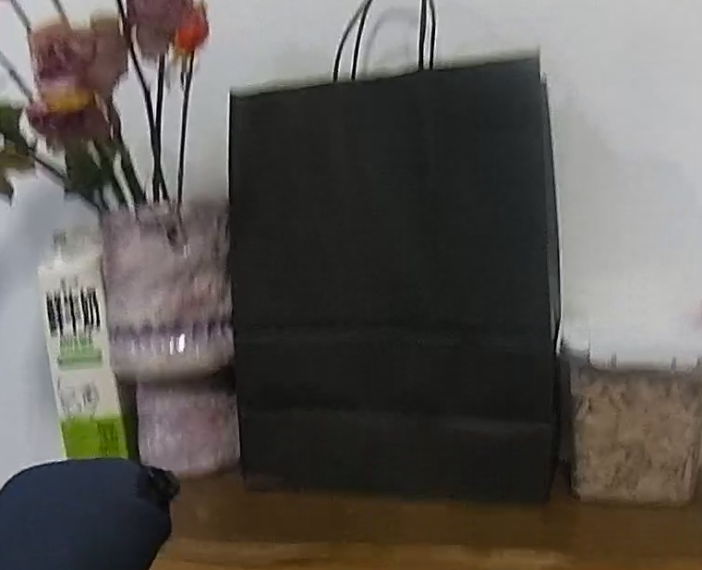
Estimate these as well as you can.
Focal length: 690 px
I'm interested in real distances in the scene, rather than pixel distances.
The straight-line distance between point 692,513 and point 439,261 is 10 in.
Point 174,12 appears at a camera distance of 18 in.
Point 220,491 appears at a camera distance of 22 in.
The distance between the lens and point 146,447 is 24 in.
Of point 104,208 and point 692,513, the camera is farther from point 104,208.
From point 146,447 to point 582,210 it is 17 in.
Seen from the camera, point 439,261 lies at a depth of 19 in.
